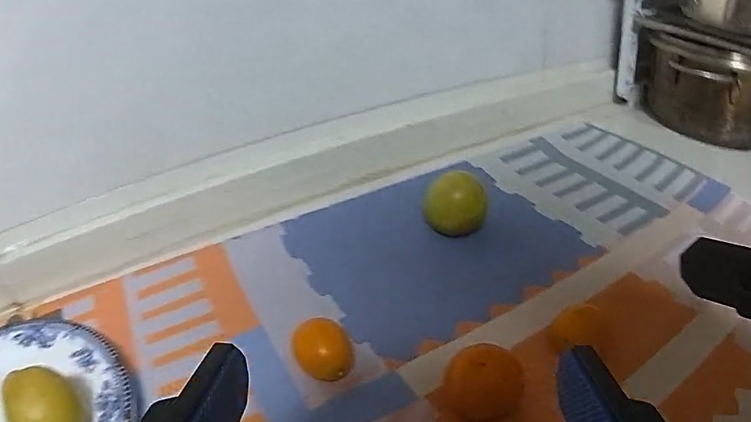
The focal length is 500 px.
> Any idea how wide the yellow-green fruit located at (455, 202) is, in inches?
1.9 inches
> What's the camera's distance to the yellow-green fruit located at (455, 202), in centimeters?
36.3 centimeters
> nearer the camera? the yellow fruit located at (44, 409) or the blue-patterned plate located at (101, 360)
The yellow fruit
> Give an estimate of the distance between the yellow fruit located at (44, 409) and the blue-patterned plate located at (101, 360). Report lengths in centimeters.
6.5 centimeters
